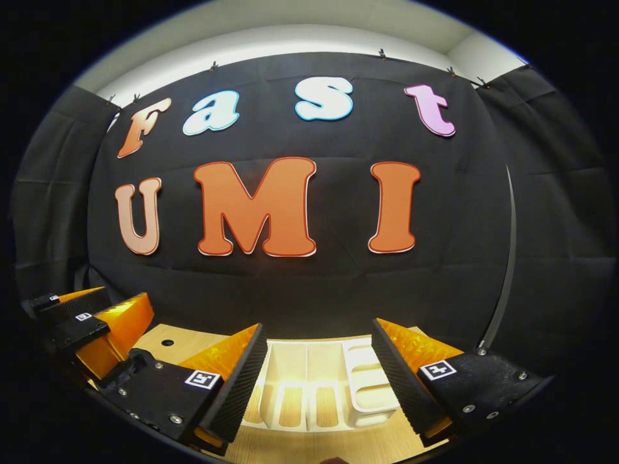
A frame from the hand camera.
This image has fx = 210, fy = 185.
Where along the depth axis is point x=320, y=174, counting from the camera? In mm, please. Around 539 millimeters
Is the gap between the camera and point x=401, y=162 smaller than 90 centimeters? Yes
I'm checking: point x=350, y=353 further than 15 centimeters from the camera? Yes
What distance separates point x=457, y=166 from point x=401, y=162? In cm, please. Around 23.1 centimeters
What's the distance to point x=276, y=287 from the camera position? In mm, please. Around 603 millimeters
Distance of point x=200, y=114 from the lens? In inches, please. Around 20.7 inches
